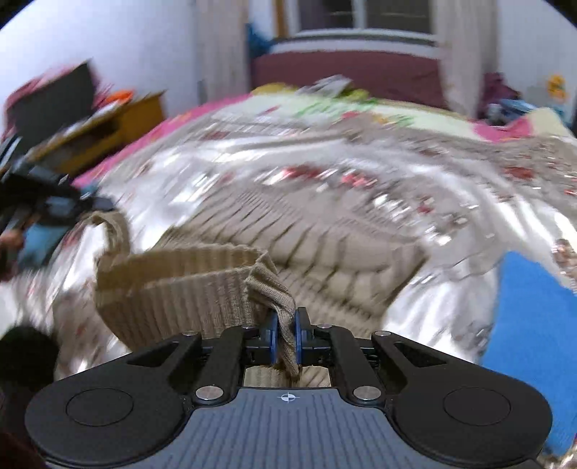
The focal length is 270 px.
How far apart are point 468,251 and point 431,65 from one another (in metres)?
1.875

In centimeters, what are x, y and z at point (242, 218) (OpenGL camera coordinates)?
(-7.9, 5.2, -43.9)

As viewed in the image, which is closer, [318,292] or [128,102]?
[318,292]

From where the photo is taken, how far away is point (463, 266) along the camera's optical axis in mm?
317

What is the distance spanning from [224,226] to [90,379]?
387mm

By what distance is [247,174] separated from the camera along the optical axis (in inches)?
22.59

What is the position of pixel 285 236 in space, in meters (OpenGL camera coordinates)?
(-0.006, 0.019, -0.392)

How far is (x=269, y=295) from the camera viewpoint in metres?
0.138

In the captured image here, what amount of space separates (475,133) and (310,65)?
160.2 cm

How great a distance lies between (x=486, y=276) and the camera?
0.295 m

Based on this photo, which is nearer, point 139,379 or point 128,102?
point 139,379

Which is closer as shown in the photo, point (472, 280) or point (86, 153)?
point (472, 280)

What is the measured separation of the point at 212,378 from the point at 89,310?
0.373m

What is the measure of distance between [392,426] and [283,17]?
273.2 centimetres

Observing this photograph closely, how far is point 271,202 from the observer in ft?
1.532

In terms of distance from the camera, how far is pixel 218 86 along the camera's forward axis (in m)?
2.073

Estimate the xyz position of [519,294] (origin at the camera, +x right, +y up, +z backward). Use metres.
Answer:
(0.291, -0.057, -0.246)

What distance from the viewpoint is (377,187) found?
0.492m

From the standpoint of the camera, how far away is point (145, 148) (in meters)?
0.839

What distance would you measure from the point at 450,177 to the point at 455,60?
157.1 cm

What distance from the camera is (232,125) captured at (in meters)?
0.908

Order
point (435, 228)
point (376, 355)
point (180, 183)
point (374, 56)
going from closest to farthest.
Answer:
point (376, 355) → point (435, 228) → point (180, 183) → point (374, 56)

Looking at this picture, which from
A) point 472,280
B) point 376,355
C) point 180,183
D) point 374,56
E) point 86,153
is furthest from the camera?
point 374,56
